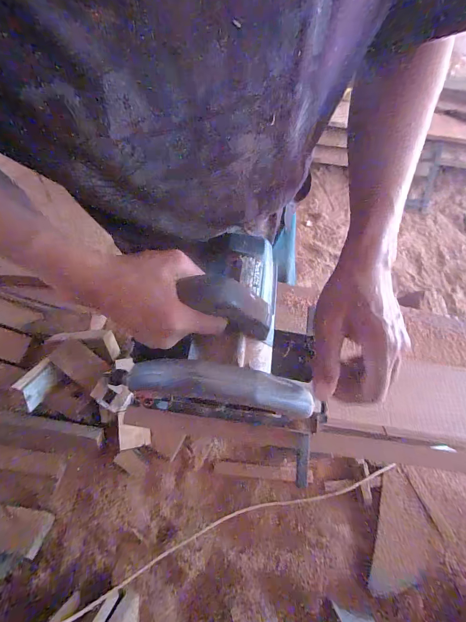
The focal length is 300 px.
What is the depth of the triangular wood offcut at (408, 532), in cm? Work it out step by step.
Opposite edges: (399, 468), (381, 597)
Actual size ≈ 39.4 cm
Size in the image = √((399 - 381)² + (597 - 468)²) = 130 px
Distance from the camera = focal length × actual size / size in the image = 300 × 39.4 / 130 = 90.9 cm
